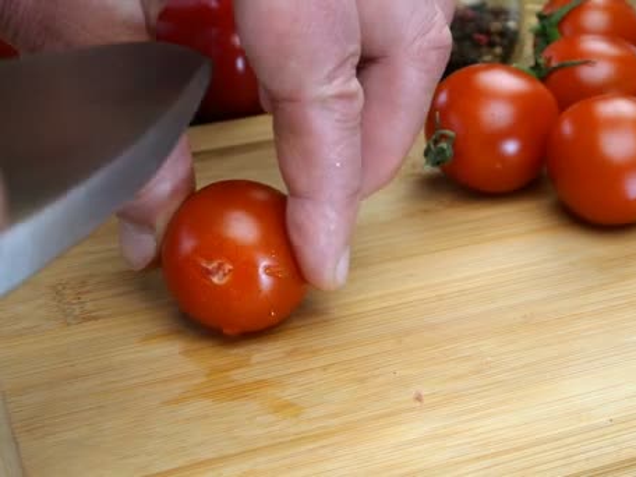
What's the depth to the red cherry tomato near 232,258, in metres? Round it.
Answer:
about 0.36 metres
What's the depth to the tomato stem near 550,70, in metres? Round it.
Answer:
about 0.46 metres
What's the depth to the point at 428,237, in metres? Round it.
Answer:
about 0.42 metres
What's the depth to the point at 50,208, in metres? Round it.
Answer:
about 0.24 metres
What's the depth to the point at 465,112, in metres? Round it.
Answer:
about 0.43 metres
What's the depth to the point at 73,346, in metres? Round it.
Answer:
about 0.37 metres
